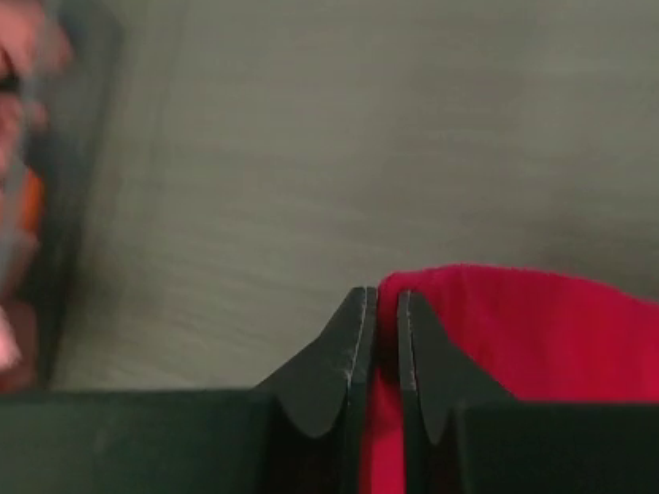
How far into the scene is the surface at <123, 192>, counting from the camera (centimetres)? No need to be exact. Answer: ~53 cm
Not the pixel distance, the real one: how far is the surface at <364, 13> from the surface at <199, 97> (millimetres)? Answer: ~152 mm
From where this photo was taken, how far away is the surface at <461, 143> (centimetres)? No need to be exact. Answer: ~40 cm
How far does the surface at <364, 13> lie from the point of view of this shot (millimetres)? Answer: ~448 mm
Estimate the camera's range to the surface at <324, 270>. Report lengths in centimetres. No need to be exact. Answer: ~43 cm
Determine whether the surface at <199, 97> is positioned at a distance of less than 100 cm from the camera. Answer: yes
